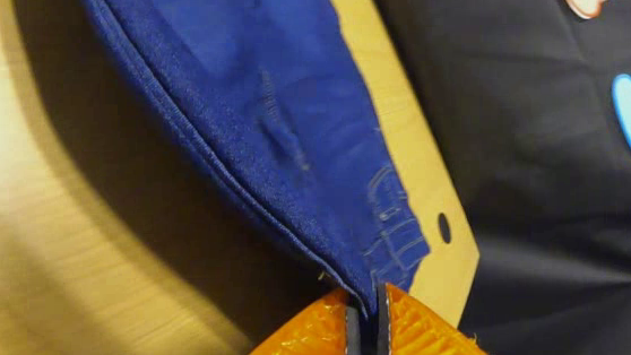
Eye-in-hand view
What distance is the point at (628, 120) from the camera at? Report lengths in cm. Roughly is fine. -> 45
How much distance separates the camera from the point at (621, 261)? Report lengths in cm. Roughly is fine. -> 56
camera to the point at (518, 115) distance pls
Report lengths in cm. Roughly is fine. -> 56
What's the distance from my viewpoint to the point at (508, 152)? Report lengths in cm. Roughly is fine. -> 60
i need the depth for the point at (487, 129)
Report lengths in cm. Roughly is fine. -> 60
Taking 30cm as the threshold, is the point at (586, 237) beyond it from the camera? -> yes
